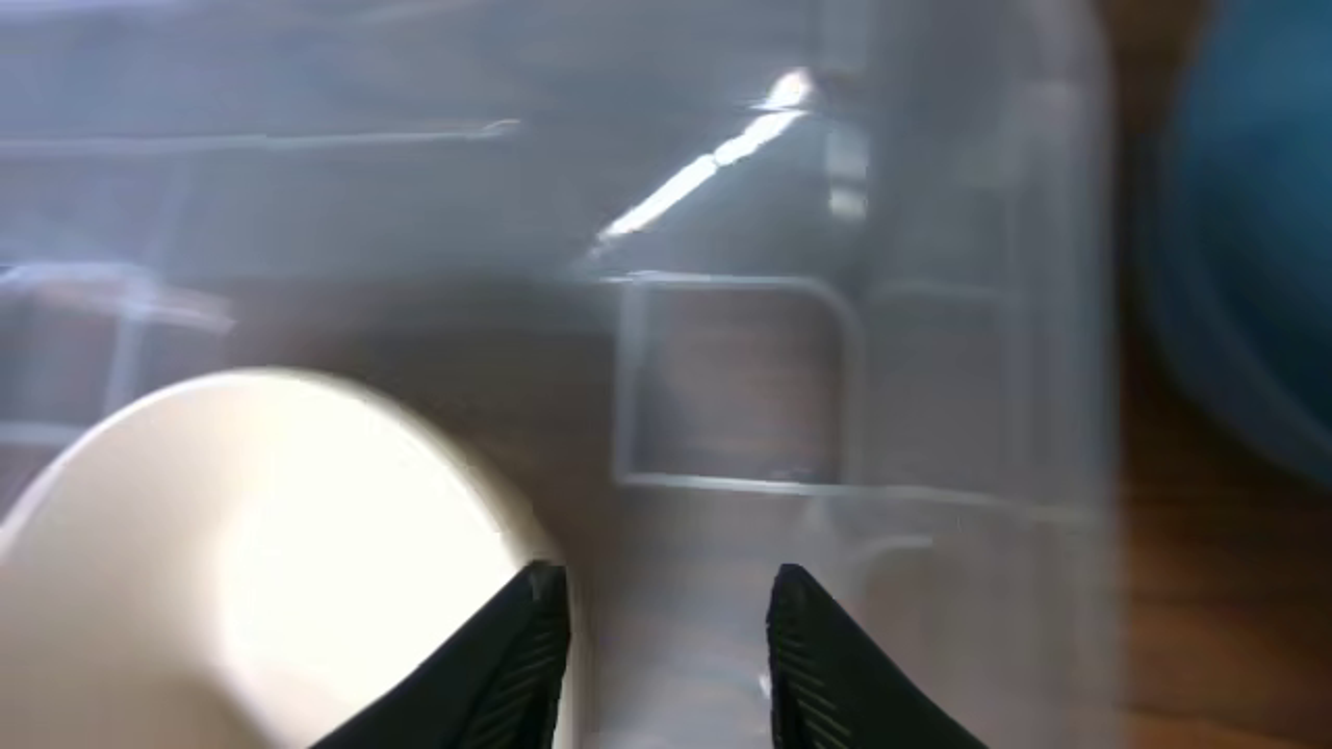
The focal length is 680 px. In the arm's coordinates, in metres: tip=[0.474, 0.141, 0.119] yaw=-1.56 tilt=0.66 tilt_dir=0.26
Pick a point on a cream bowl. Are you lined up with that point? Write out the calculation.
Cream bowl: pixel (229, 541)
Spot straight below the gripper: (734, 563)
Gap right in the image: about -0.168 m
Gap up in the image: about 0.005 m
Image right, in the arm's axes = (cos(yaw), sin(yaw)) = (cos(-1.56), sin(-1.56)) = (0.011, -1.000)
Image up, in the arm's axes = (-sin(yaw), cos(yaw)) = (1.000, 0.011)
Move = gap right * image right + gap up * image up = -0.168 * (0.011, -1.000) + 0.005 * (1.000, 0.011) = (0.003, 0.168) m
New position = tip + move = (0.474, 0.141) + (0.003, 0.168) = (0.477, 0.309) m
Distance to move = sqrt(0.003^2 + 0.168^2) = 0.168 m
Lined up (within 0.02 m)? 0.168 >= 0.02, so no
